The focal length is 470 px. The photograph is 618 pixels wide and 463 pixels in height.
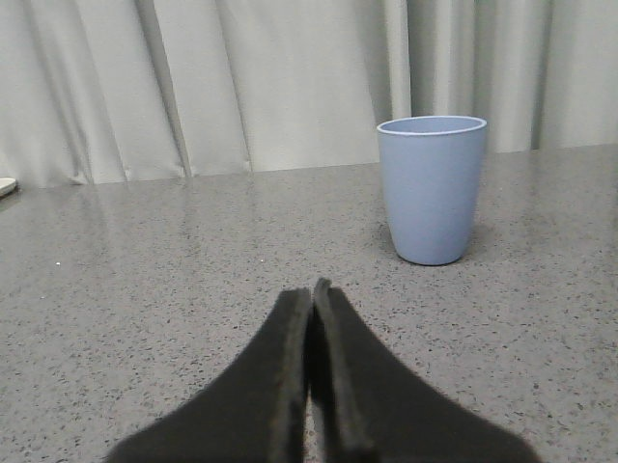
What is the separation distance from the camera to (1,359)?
0.961ft

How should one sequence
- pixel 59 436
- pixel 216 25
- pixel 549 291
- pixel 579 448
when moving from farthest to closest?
pixel 216 25 > pixel 549 291 > pixel 59 436 > pixel 579 448

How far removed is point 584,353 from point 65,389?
11.08 inches

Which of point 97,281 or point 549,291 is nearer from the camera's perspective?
point 549,291

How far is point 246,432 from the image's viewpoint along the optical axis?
6.1 centimetres

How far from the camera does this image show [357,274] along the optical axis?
36.3 cm

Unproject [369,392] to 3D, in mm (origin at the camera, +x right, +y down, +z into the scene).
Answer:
(9, 27, 71)

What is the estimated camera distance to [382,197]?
0.538m

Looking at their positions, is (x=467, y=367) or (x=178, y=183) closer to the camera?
(x=467, y=367)

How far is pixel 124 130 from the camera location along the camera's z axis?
25.53 inches

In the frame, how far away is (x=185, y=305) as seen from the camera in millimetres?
338

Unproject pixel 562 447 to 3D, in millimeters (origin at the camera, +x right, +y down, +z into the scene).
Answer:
(106, 99, 199)

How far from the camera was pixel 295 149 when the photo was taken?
26.60 inches

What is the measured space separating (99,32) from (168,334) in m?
0.455

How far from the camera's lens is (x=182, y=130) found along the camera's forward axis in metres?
0.649

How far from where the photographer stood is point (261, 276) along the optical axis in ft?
1.221

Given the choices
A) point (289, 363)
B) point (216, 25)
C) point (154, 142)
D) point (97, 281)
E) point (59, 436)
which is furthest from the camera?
point (154, 142)

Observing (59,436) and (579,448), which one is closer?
(579,448)

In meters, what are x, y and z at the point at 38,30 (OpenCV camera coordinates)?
(-0.350, -0.232, 0.616)

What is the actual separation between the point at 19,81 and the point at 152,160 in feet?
0.631

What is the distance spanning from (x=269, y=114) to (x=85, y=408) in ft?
1.580

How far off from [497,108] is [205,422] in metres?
0.699

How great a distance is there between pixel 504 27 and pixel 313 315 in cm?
65.3
